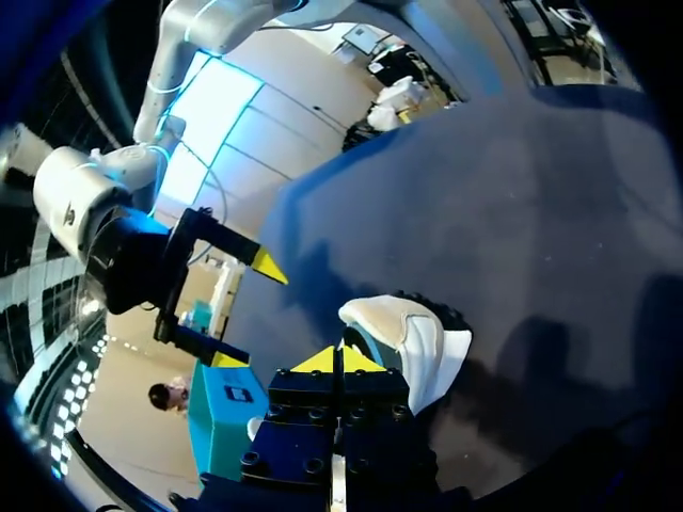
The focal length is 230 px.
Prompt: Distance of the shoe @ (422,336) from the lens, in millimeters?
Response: Around 149 mm.

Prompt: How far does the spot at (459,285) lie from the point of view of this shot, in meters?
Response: Around 0.214 m.

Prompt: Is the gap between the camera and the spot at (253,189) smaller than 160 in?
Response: Yes.

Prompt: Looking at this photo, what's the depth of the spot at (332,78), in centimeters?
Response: Around 198.1 cm.

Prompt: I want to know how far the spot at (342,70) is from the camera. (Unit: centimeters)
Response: Around 199.4 cm.

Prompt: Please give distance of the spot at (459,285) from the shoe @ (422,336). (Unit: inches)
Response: Around 3.9 in.

